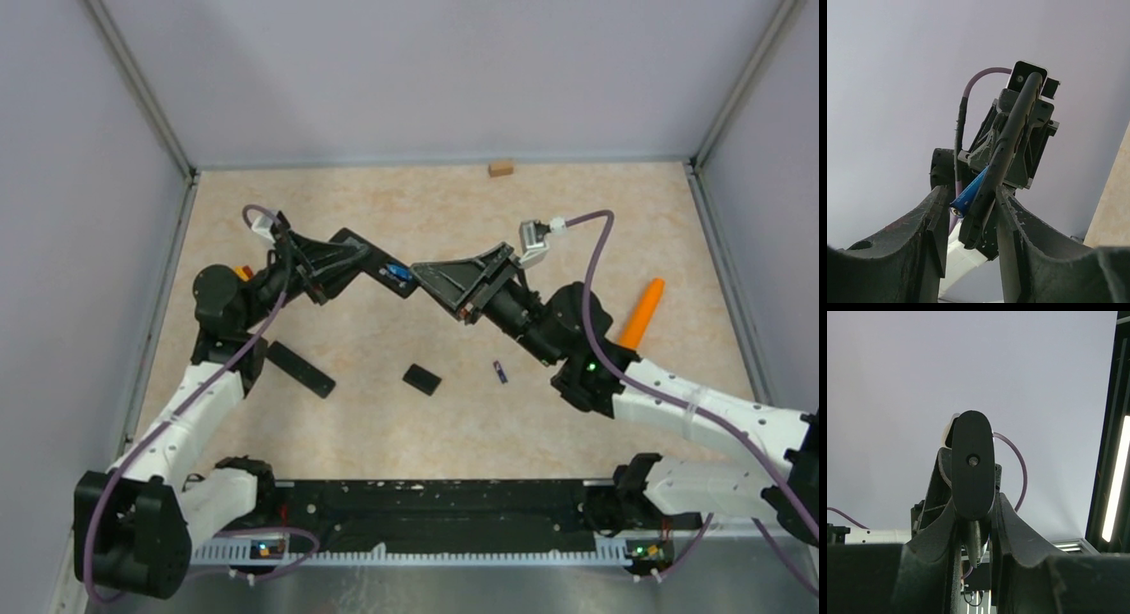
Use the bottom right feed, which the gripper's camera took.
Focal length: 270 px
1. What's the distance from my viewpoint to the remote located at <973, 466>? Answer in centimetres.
9.2 cm
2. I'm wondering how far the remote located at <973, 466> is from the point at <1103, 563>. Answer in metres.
0.059 m
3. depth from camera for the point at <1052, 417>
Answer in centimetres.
90.0 cm
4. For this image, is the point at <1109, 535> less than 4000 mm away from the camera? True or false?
True
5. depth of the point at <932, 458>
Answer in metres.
0.862 m
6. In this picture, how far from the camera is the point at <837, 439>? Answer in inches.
31.3 in
